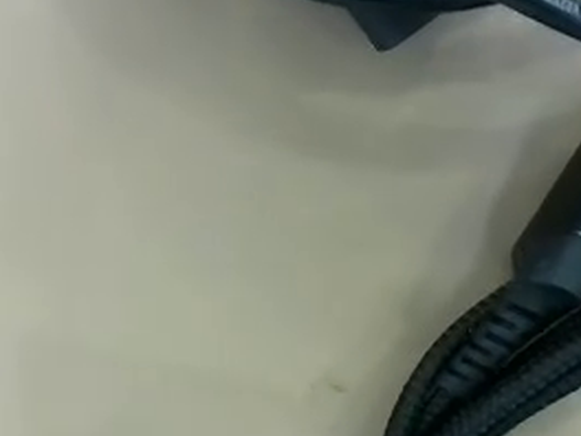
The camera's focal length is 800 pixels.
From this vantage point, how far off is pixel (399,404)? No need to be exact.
0.14 m or so.

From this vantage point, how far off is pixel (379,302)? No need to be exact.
0.14 m or so.

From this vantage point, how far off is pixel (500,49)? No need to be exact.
0.13 m or so.

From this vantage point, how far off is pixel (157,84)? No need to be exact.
0.13 m or so.

